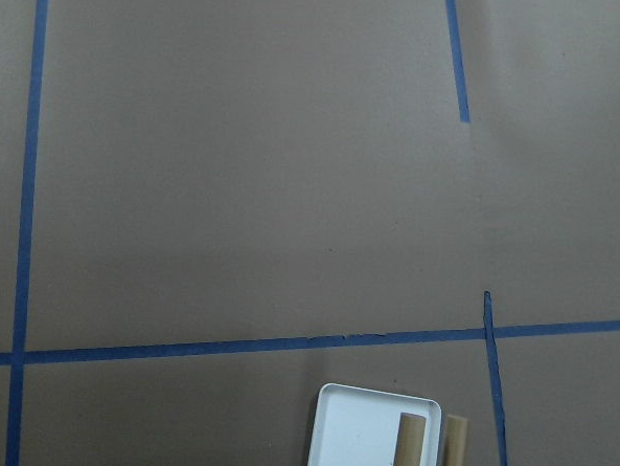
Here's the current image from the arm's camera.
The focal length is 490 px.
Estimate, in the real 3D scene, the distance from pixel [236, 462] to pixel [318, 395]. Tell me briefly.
85 mm
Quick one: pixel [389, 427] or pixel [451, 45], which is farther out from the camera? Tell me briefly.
Pixel [451, 45].
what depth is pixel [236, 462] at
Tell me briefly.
Around 392 mm.
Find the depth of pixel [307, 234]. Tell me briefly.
Pixel [307, 234] sits about 441 mm away.
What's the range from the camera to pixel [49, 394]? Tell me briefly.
The depth is 383 mm.
